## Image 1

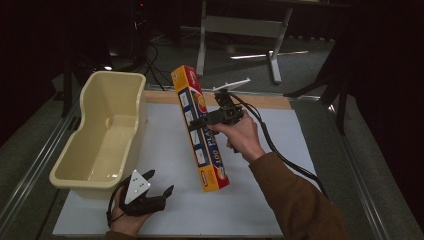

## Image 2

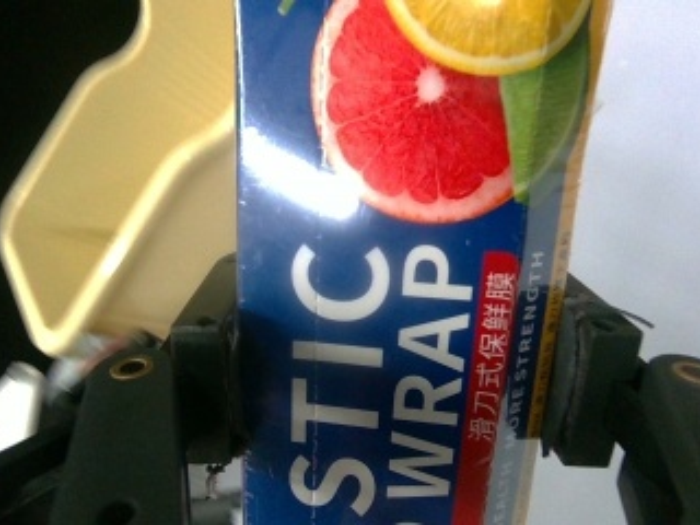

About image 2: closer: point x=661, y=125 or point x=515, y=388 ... point x=515, y=388
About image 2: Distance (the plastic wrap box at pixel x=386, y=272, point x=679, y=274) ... 24.3 centimetres
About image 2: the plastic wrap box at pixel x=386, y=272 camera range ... 7.4 centimetres
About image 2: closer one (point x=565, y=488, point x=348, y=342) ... point x=348, y=342
